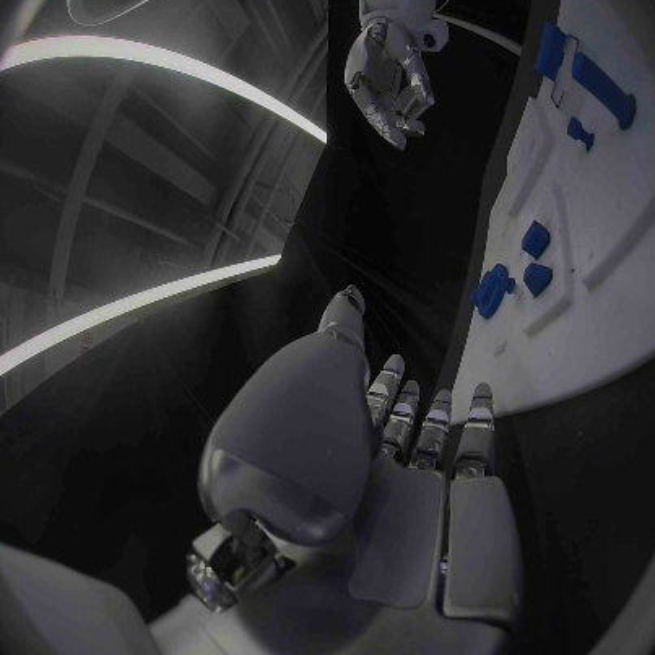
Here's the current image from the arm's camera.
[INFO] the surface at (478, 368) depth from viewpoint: 0.194 metres
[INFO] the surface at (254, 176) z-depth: 2.013 metres
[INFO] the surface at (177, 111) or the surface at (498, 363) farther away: The surface at (177, 111)
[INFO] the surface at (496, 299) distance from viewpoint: 0.188 metres
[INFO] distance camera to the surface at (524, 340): 0.125 metres
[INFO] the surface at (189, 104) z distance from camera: 1.302 metres
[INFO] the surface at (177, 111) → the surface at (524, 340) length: 2.333 metres
